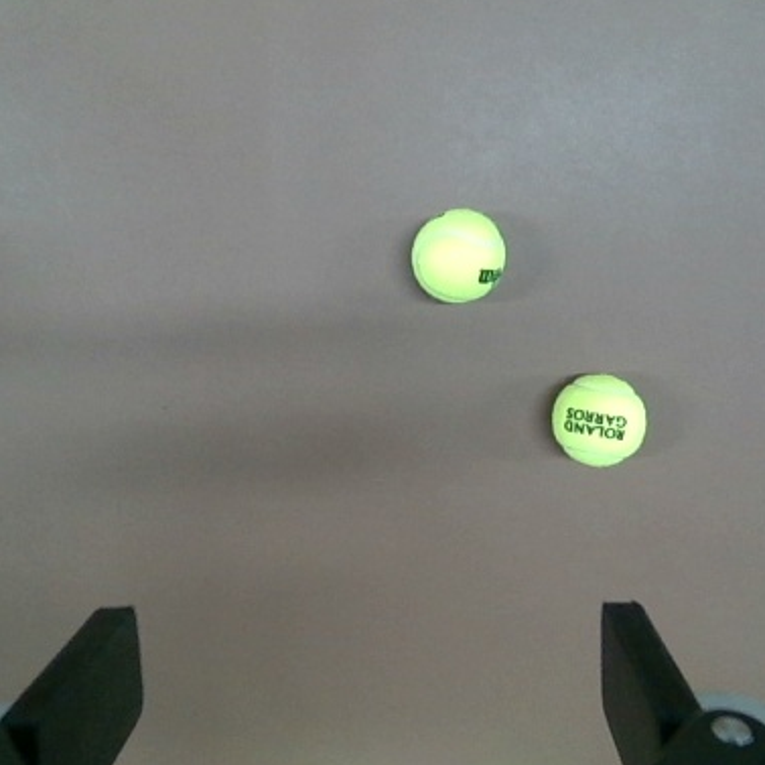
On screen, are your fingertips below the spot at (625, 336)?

Yes

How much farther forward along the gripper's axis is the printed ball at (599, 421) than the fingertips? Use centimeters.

39.3 cm

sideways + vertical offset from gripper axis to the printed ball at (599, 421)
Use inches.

Right: 5.5 in; down: 2.0 in

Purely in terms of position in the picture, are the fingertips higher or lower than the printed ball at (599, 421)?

Lower

